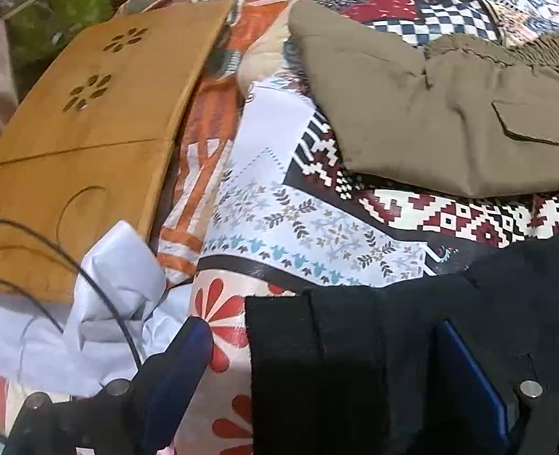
How far does point (250, 163) sit from the wooden lap tray at (95, 127)? Use cm. Round it.
Answer:
25 centimetres
Where along the depth axis is the wooden lap tray at (95, 127), counting from the camera? Use cm. Round it.
Answer:
About 31 centimetres from the camera.
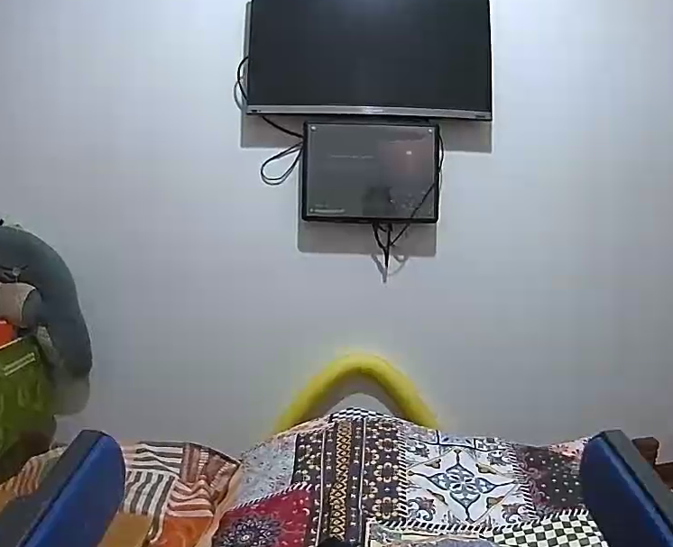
How far does point (142, 191) sit from point (25, 226)? Use cm. Round it.
Answer:
45 centimetres
Where along the depth axis is point (142, 191), counting from the camera? Use cm. Round it.
Answer:
About 167 centimetres from the camera.
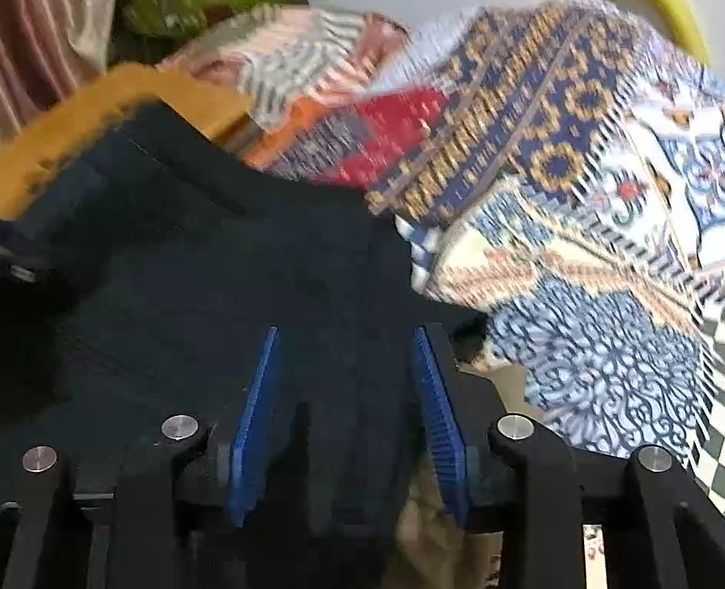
How far does the bedcover at (701, 214) sit from point (42, 142)? Use cm. Round it.
Answer:
78 centimetres
Where along the depth axis is point (42, 142), counting from the camera? Use cm. Round it.
Answer:
About 54 centimetres from the camera.
